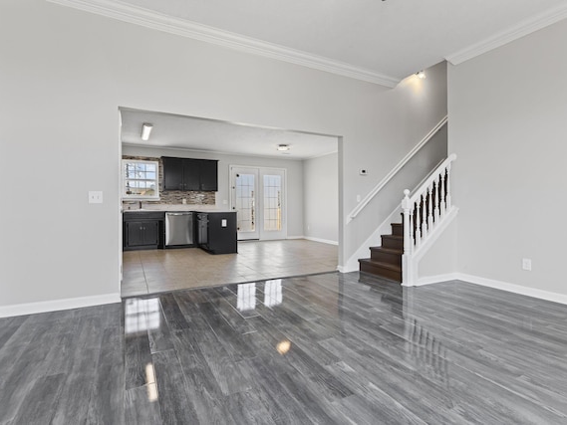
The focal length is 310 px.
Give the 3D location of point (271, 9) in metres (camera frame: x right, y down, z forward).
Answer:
(-0.13, -2.11, 3.18)

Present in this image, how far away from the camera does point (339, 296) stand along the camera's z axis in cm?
344

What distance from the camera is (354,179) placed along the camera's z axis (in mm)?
4736

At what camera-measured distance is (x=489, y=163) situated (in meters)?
3.93

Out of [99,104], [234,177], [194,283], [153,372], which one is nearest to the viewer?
[153,372]

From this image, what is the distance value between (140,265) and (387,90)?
517 cm

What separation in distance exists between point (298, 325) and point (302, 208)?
7.54 metres

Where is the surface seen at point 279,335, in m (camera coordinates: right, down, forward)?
(-0.03, 0.96, 2.37)

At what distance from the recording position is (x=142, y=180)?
7.92 m

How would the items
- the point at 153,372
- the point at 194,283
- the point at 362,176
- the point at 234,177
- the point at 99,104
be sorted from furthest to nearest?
the point at 234,177 > the point at 362,176 > the point at 194,283 > the point at 99,104 > the point at 153,372

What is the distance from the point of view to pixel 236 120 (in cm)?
377

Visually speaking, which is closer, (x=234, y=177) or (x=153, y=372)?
(x=153, y=372)

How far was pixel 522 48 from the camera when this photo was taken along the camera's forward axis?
360cm

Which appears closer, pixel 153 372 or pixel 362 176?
pixel 153 372

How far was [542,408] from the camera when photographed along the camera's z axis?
1530 millimetres

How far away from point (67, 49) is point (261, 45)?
6.92 feet

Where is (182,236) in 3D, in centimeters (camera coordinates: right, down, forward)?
(-264, 63, 795)

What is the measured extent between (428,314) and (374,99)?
3.42m

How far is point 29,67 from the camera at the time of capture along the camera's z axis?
112 inches

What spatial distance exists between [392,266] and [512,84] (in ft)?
8.67

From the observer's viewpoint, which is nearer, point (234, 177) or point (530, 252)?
point (530, 252)

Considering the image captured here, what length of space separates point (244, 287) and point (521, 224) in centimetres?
335

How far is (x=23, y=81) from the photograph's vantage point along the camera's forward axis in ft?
9.23
